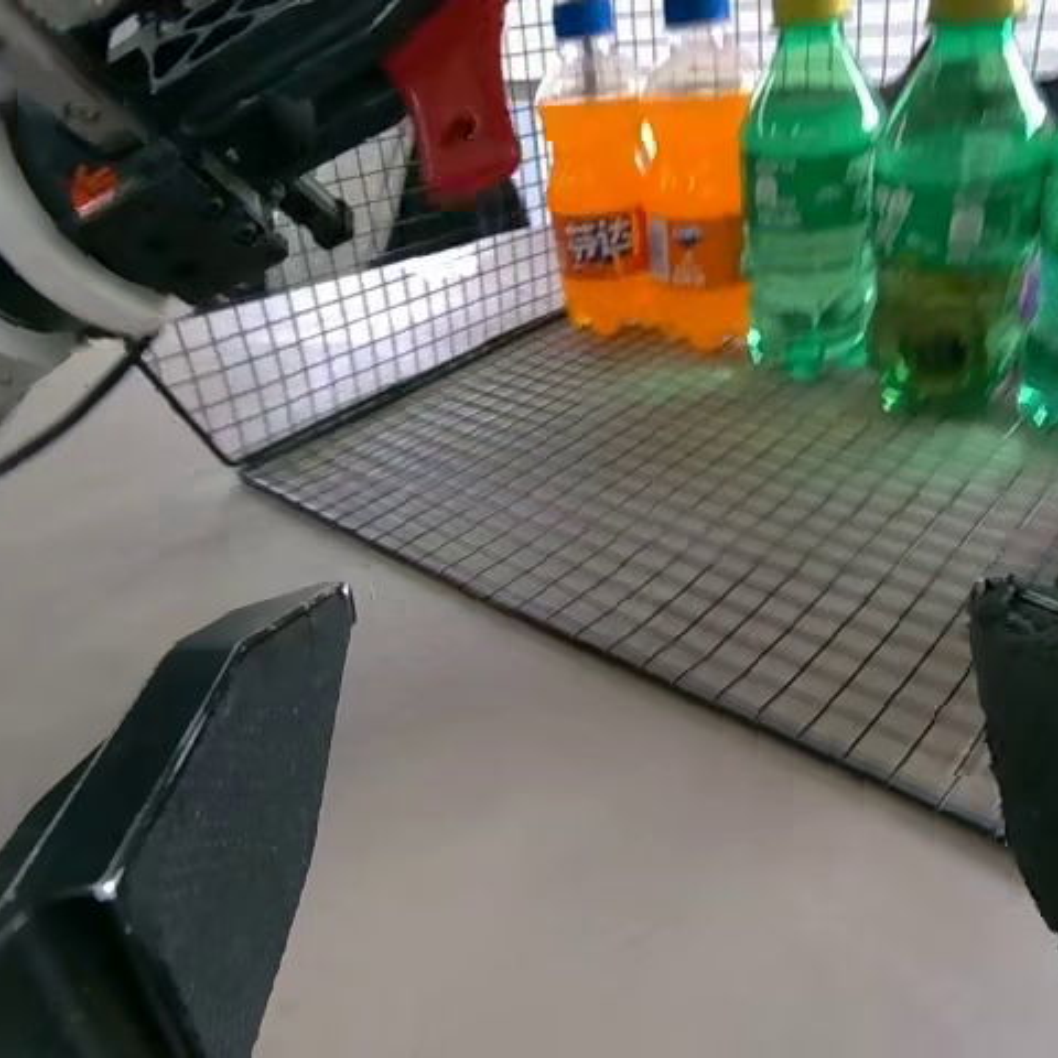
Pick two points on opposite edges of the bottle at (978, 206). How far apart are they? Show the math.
Real span ~ 5.6 cm
Edge pixels: (875, 205), (1038, 207)
Span in pixels = sqrt((1038 - 875)**2 + (207 - 205)**2) = 163 px
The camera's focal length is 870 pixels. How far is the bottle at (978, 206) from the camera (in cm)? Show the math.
Depth = focal length * real span / span in pixels = 870 * 5.6 / 163 = 29.9 cm
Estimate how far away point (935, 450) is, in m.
0.34
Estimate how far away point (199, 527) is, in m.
0.35
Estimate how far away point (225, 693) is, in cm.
7.0
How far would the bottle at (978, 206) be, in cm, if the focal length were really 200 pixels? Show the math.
Depth = focal length * real span / span in pixels = 200 * 5.6 / 163 = 6.9 cm
